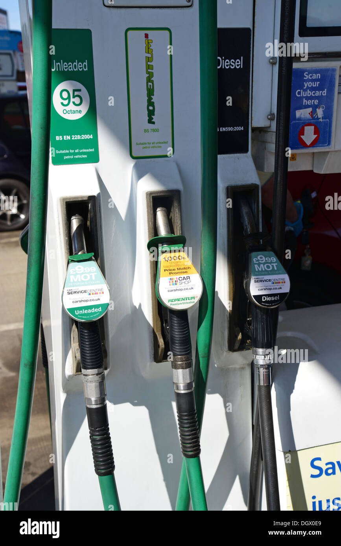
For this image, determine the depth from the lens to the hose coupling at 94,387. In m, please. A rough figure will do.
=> 1.52 meters, roughly.
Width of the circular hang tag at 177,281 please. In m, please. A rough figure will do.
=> roughly 0.08 meters
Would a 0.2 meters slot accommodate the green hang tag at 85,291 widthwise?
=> yes
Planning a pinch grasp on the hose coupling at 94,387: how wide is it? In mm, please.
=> 41 millimeters or so.
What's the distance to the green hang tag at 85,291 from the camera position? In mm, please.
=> Somewhere near 1462 millimeters.
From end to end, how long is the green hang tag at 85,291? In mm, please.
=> 121 millimeters, roughly.
